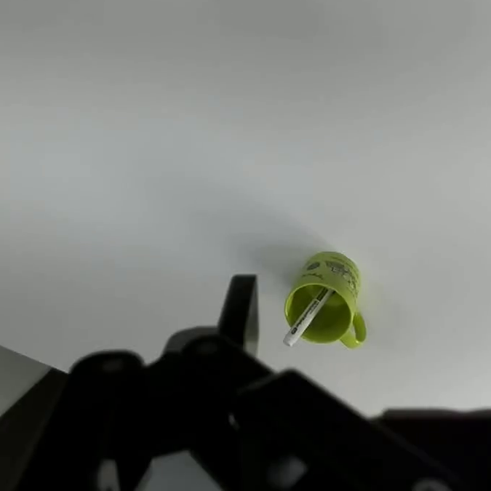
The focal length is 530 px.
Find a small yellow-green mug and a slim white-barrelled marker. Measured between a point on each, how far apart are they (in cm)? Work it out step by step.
Small yellow-green mug: at (332, 271), depth ~ 66.9 cm
Slim white-barrelled marker: at (296, 332), depth ~ 65.3 cm
Offset across the image ~ 8.5 cm
Depth offset = 66.9 - 65.3 = 1.6 cm
Distance = sqrt(offset across the image**2 + depth offset**2) = sqrt(8.5**2 + 1.6**2) = 8.6 cm
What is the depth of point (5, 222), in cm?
82.3
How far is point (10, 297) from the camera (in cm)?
87.9
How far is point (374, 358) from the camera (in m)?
0.771
